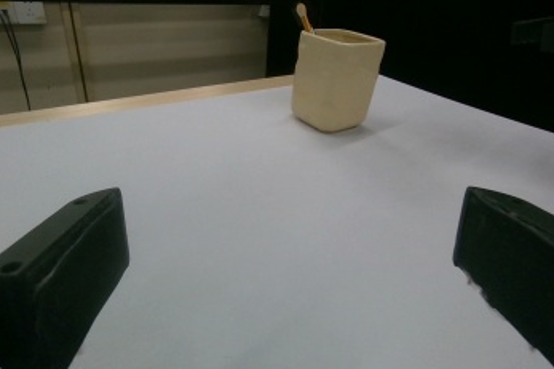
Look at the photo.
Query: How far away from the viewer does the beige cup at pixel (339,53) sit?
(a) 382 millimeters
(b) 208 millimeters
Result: a
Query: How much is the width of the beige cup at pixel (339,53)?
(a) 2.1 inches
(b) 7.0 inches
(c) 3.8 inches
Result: c
